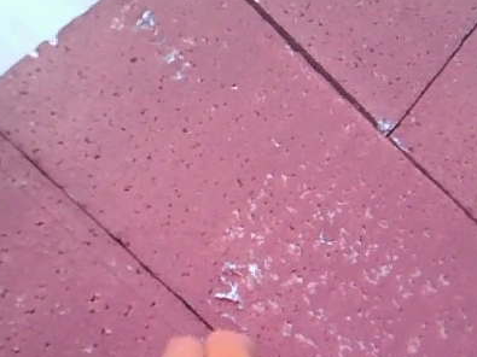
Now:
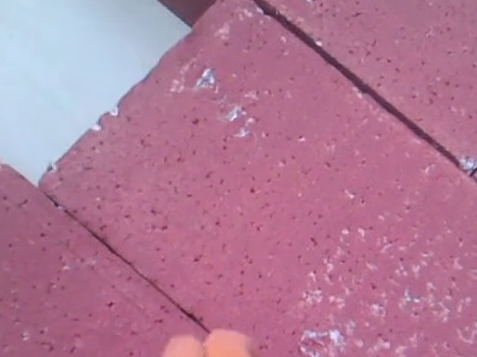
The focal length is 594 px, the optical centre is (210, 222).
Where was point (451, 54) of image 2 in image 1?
[377, 24]
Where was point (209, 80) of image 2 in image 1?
[149, 22]
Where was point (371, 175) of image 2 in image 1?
[296, 126]
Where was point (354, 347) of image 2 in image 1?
[270, 280]
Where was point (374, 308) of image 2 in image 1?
[291, 246]
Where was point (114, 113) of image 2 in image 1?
[52, 43]
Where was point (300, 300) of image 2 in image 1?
[222, 235]
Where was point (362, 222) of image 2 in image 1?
[286, 169]
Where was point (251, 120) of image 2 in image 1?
[188, 64]
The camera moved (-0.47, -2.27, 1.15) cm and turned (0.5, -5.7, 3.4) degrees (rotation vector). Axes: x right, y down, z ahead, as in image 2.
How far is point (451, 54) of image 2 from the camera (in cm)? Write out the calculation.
Same point in image 1: (377, 24)
Lens distortion: small
With the camera's turn undone = (377, 24) rotated by (-0.5, 5.7, -3.4) degrees = (430, 12)
Parallax in y = 12 − 54 = -42 px
Pixels from centre = 12 − 222 = -210 px
Depth = (focal length × move down − pixels from centre × move ahead) / parallax = (594 × (-2.27) − (-210) × 1.15) / (-42) = (-1348.38 − (-241.5)) / (-42) = -1106.88 / (-42) = 26.4 cm
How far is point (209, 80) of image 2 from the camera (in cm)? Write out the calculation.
Same point in image 1: (149, 22)
Lens distortion: small
With the camera's turn undone = (149, 22) rotated by (-0.5, 5.7, -3.4) degrees = (197, 31)
Parallax in y = 31 − 80 = -49 px
Pixels from centre = 31 − 222 = -191 px
Depth = (focal length × move down − pixels from centre × move ahead) / parallax = (594 × (-2.27) − (-191) × 1.15) / (-49) = (-1348.38 − (-219.65)) / (-49) = -1128.73 / (-49) = 23.0 cm
